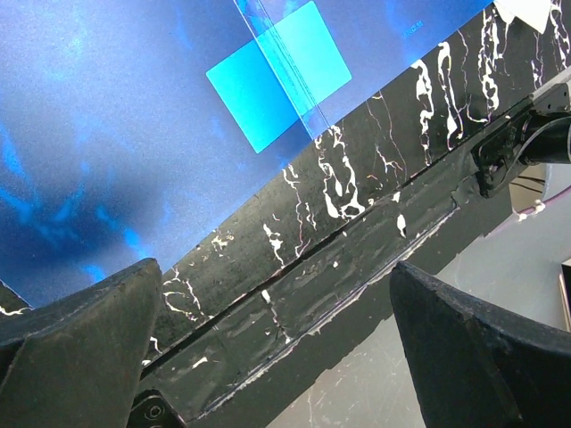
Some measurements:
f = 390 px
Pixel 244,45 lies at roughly 28.9cm from the camera.
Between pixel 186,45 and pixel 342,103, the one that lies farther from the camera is pixel 342,103.
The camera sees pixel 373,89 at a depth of 35.0cm.
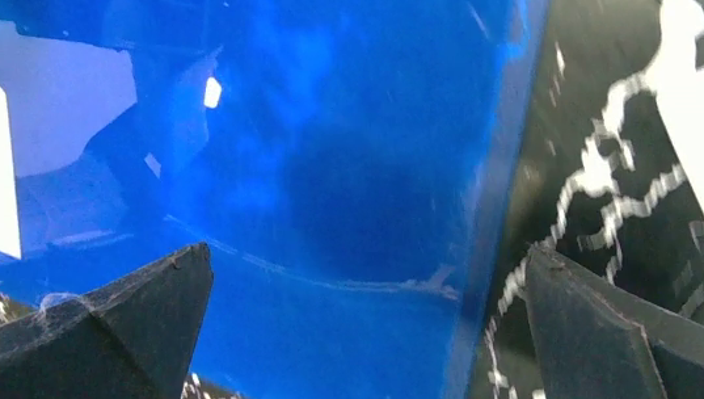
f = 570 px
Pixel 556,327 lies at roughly 12.0cm from the camera.
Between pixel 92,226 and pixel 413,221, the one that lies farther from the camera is pixel 92,226.
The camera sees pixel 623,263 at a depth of 13.8cm.
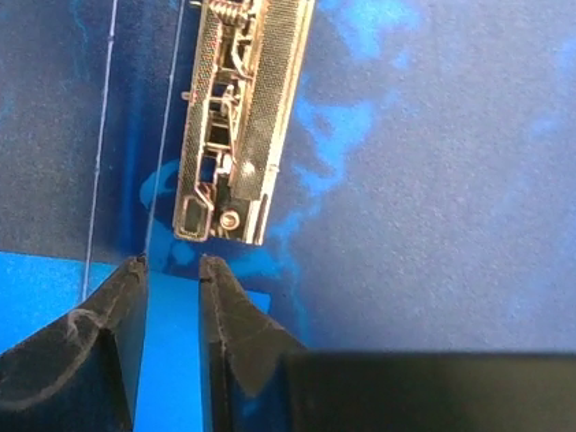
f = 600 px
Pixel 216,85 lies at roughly 16.6cm from the camera.
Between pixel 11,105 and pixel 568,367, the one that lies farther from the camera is pixel 11,105.
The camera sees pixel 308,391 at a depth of 4.0cm.
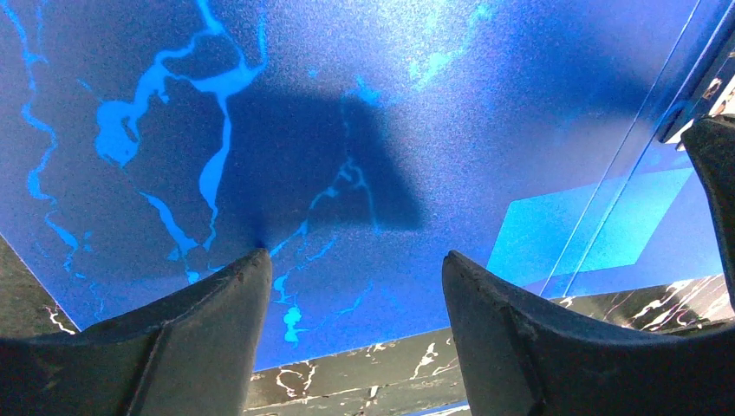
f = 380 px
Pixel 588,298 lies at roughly 26.2cm from the camera.
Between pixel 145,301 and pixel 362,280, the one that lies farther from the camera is pixel 362,280.
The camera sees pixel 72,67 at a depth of 9.1cm.
